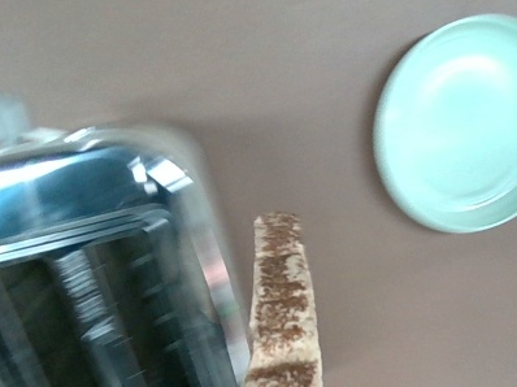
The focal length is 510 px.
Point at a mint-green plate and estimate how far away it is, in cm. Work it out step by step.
Position in the image: (476, 122)
Edge pixels: (474, 17), (474, 230)
Size in the image = 230 − 17 = 213 px
Physical size ≈ 19.8 cm
Depth = focal length × physical size ÷ size in the image = 510 × 19.8 ÷ 213 = 47.4 cm
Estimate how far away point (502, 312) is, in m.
0.58
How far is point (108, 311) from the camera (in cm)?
29.3
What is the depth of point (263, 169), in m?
0.47
